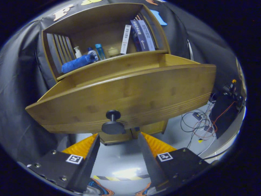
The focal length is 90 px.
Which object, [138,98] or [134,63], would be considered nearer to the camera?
[138,98]

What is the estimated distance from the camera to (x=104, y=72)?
40.7 centimetres

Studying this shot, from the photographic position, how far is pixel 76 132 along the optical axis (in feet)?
0.563

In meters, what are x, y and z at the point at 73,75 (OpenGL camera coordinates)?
(-0.289, 0.140, -0.376)

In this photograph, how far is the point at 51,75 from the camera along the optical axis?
515mm

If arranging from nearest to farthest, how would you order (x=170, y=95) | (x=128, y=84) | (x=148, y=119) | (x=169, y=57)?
(x=128, y=84), (x=170, y=95), (x=148, y=119), (x=169, y=57)

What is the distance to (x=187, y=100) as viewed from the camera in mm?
159

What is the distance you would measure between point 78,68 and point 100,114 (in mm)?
350

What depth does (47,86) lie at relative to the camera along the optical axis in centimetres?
52.2

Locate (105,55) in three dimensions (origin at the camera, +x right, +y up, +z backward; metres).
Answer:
(-0.178, 0.373, -0.584)

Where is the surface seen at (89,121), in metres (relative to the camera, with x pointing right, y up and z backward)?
(-0.080, -0.053, -0.155)

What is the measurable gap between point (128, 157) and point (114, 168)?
0.094m

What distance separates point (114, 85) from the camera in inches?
4.82

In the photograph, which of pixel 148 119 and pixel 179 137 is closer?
pixel 148 119

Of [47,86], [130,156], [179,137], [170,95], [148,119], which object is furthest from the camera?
[47,86]

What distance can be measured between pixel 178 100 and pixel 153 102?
0.056 meters

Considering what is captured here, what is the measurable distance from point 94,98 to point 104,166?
41.6 centimetres

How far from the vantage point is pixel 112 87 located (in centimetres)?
12.4

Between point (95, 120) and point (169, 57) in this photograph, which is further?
point (169, 57)

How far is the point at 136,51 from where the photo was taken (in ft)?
1.979

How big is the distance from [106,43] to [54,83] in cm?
58.9

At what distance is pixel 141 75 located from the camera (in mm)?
119

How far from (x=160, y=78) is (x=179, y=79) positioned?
1.54 inches
